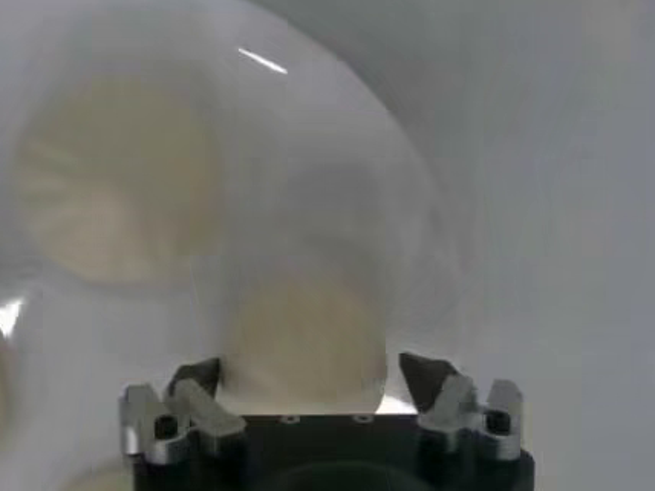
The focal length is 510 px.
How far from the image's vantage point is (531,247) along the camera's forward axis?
0.913ft

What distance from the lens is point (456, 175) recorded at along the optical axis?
26.0 cm

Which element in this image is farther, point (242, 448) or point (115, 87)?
point (115, 87)

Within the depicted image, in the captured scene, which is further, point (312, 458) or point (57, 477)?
point (57, 477)

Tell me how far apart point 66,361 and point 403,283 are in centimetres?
15.7

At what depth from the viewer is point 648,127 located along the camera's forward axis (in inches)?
11.61

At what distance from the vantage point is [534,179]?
275mm

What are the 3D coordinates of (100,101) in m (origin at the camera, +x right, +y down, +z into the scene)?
(-0.090, -0.057, 0.194)

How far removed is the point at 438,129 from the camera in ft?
0.834

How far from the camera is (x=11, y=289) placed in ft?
0.640

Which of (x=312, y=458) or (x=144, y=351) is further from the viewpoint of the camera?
(x=144, y=351)

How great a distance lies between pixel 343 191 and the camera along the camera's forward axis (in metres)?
0.232

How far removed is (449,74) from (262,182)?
110 mm

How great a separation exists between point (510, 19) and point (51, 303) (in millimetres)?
256

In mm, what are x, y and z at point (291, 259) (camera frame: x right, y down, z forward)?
(-17, 6, 231)

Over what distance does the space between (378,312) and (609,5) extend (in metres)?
0.206

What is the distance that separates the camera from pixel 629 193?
29.6 centimetres

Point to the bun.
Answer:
(303, 337)
